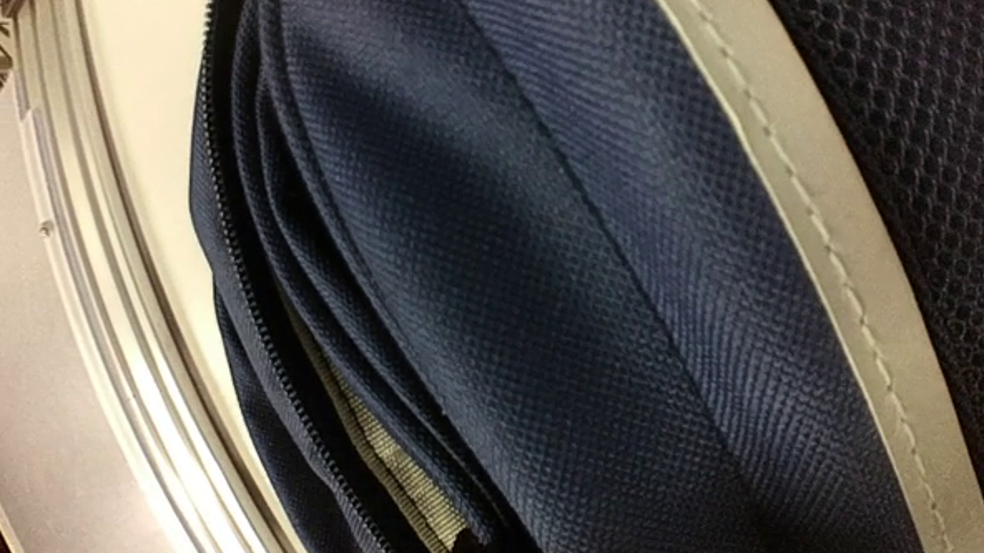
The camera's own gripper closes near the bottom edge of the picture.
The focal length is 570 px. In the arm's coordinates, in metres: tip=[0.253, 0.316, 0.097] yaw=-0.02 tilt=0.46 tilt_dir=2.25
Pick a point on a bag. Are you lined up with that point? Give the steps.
Bag: at (625, 188)
Going straight down, the gripper lands at: (532, 546)
Offset right in the picture ≈ 0.017 m
Offset up in the picture ≈ 0.062 m
Picture right, in the arm's axes = (cos(yaw), sin(yaw)) = (cos(-0.02), sin(-0.02)) = (1.000, -0.020)
Picture up, in the arm's axes = (-sin(yaw), cos(yaw)) = (0.020, 1.000)
Move = offset right · picture right + offset up · picture up = 0.017 · (1.000, -0.020) + 0.062 · (0.020, 1.000) = (0.018, 0.062) m
Target = tip + move = (0.253, 0.316) + (0.018, 0.062) = (0.271, 0.378) m
Length of the move = √(0.018² + 0.062²) = 0.065 m
Lined up (within 0.02 m)? 0.065 ≥ 0.02, so no
